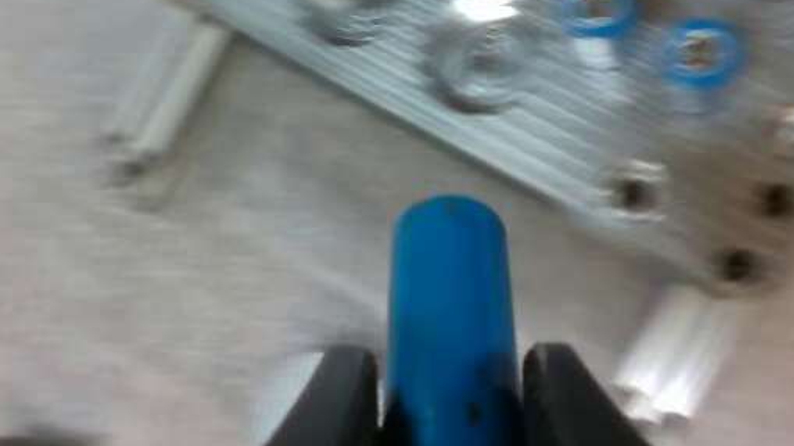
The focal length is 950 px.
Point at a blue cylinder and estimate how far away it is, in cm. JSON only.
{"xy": [454, 409], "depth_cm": 10.7}
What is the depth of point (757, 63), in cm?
28.4
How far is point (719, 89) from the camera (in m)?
0.286
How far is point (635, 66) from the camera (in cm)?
29.4
